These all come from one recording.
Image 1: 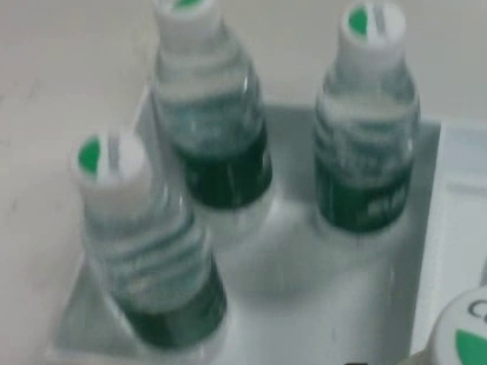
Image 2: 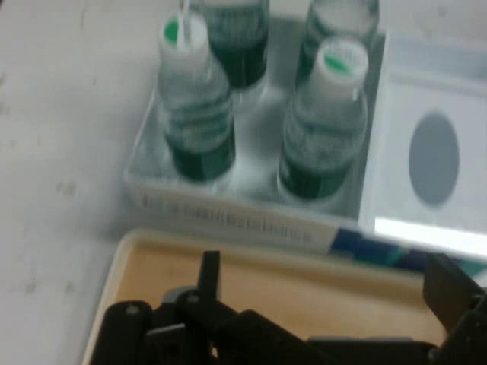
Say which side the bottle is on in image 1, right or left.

left

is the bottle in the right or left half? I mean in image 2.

right

